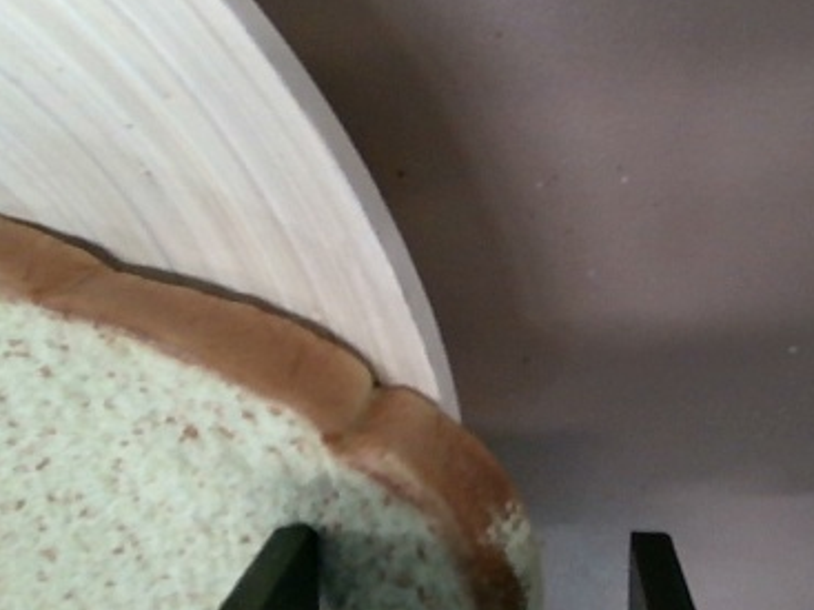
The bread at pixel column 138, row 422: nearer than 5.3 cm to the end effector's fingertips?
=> no
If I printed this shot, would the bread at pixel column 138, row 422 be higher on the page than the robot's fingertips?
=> yes
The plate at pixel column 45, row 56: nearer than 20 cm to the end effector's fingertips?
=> yes
